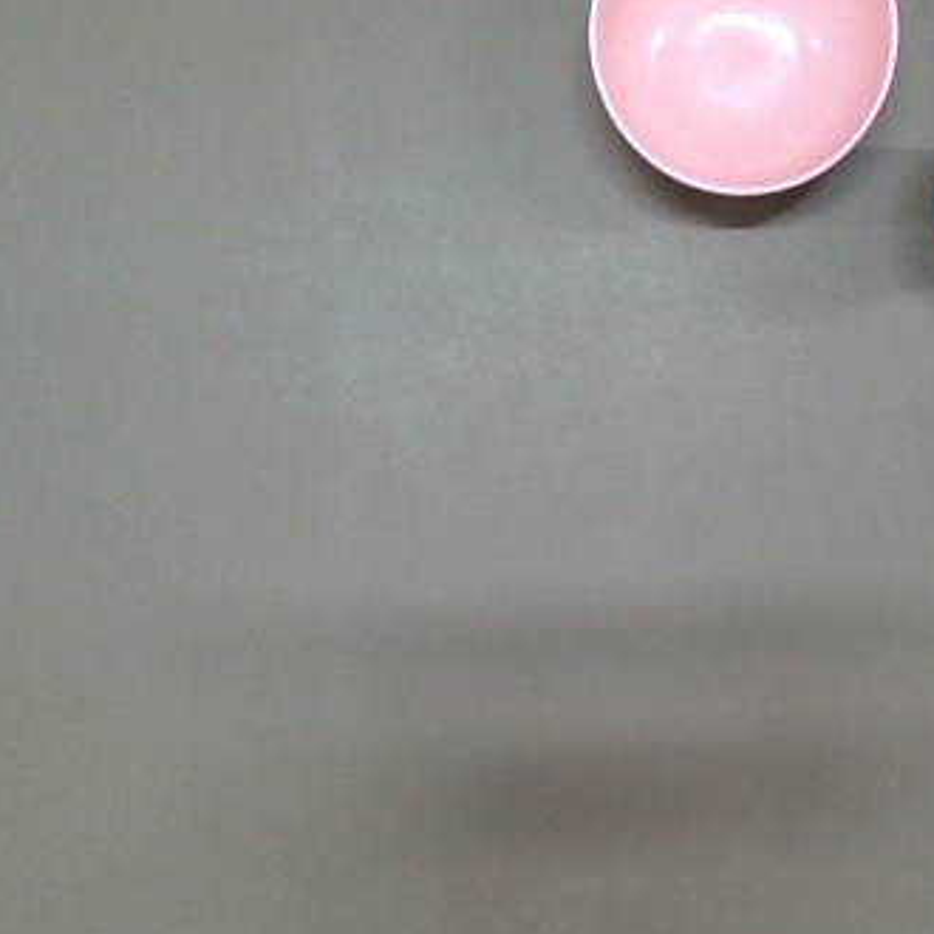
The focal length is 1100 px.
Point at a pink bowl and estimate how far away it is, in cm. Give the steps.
Location: (740, 29)
Endpoints: (590, 49), (895, 49)
Size in pixels = 895 − 590 = 305 px
Actual size ≈ 13.5 cm
Distance = focal length × actual size ÷ size in pixels = 1100 × 13.5 ÷ 305 = 48.7 cm
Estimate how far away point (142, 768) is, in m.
0.570
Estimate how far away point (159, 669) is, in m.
0.563
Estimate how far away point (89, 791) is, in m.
0.571
